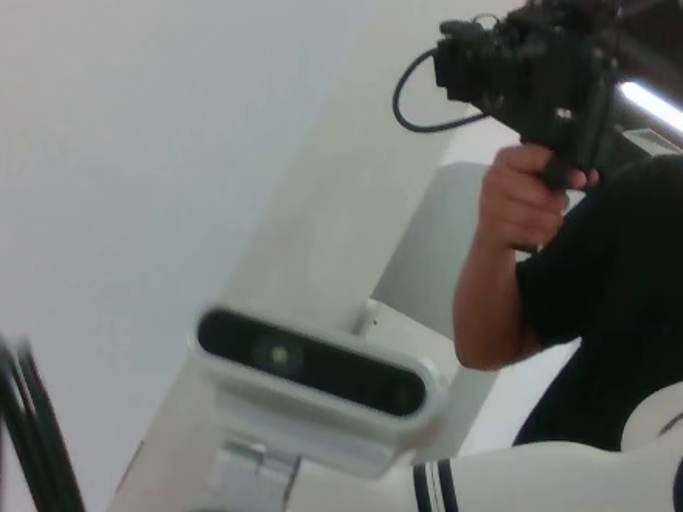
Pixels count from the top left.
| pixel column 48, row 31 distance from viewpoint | 0.64m |
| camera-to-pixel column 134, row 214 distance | 0.66m |
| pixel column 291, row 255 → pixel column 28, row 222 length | 0.67m |
